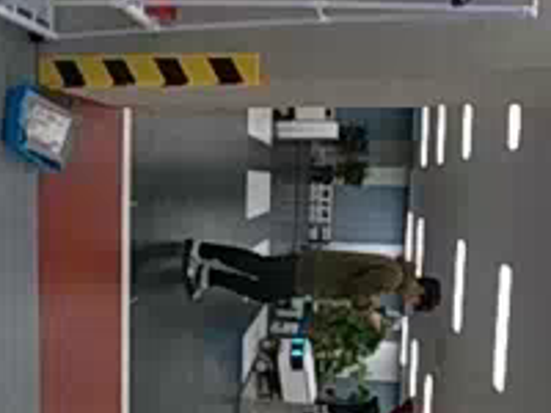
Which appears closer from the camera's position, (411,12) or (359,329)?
(411,12)

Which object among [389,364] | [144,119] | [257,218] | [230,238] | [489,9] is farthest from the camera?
[389,364]

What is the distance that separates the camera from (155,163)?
11.541 ft

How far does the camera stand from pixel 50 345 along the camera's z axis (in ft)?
7.377

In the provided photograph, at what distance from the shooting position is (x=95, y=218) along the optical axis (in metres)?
2.661

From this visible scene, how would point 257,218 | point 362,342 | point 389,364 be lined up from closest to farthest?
point 257,218
point 362,342
point 389,364

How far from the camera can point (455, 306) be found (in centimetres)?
869.2

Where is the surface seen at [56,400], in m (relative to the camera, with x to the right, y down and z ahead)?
(-0.883, 0.783, 2.298)

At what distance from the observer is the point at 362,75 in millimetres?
1952

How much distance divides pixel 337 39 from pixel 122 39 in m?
0.714

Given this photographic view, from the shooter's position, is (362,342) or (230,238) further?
(362,342)

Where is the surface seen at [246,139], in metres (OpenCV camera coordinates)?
(-0.335, -0.733, 6.547)

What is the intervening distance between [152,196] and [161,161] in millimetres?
268

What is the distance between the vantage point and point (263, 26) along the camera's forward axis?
185.5 cm

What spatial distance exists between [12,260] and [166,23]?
3.099 feet

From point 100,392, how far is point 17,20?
1.755 metres

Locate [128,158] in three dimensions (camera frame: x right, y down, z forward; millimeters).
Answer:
(-774, -251, 3063)

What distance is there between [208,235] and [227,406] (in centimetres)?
200.7

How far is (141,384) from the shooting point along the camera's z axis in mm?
3363

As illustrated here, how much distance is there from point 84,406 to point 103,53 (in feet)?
5.071

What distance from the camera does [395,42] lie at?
190.3 cm

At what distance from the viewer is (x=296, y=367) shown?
7.373 meters

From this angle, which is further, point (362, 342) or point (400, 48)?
point (362, 342)
